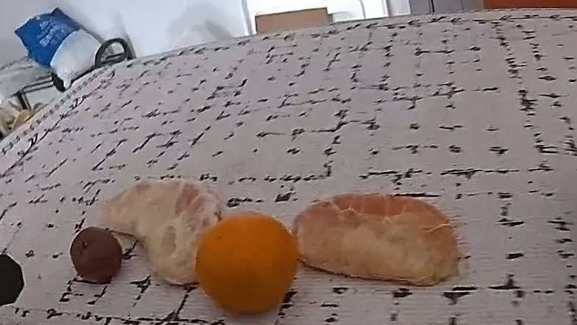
Ignoring how they appear in the image, which is bigger: the small orange fruit near x=246, y=261 or the brown fruit near x=96, y=255? Answer in JSON. Answer: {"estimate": "small orange fruit"}
in the frame, does the brown fruit near x=96, y=255 sit left or right of the small orange fruit near x=246, y=261? Answer in JSON. Answer: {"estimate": "left"}
